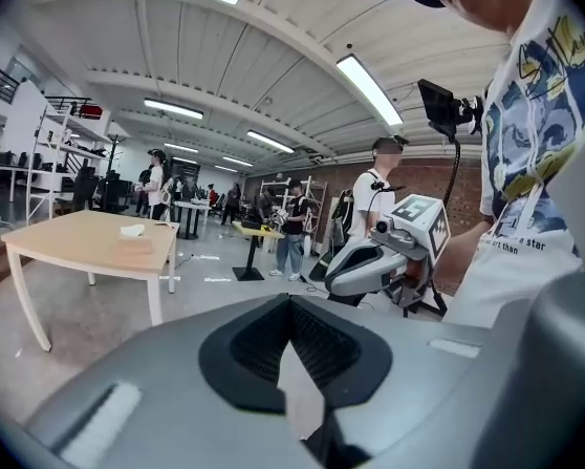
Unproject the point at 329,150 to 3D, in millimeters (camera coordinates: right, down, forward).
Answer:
(953, -2102, 3602)

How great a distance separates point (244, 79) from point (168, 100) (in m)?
1.90

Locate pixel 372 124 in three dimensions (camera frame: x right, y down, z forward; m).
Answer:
(1.312, -1.745, 2.041)

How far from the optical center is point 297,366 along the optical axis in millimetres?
1029

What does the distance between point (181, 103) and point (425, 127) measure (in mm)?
4492

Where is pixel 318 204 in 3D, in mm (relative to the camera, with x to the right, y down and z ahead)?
(673, -789, 4036)

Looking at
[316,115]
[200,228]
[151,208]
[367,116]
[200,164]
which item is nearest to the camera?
[151,208]

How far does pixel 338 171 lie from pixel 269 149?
2.30m

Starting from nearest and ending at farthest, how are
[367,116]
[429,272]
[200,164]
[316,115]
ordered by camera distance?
[429,272], [367,116], [316,115], [200,164]

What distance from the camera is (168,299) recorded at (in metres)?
1.26

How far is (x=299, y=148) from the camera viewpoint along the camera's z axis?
152.54 inches

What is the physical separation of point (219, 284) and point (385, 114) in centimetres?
290.4

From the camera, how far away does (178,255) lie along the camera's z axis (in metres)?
2.17

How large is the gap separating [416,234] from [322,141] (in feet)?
12.63

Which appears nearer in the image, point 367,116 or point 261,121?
point 367,116

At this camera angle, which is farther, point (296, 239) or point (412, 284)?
point (296, 239)

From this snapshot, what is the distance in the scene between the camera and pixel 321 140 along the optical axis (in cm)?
324.5

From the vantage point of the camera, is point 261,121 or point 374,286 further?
point 261,121

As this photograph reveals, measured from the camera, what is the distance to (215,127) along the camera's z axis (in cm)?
332.8

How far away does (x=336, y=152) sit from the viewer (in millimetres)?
3722

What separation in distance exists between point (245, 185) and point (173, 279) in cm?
466.4

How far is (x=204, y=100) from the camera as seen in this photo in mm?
1911

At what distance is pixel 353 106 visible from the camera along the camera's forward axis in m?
1.85
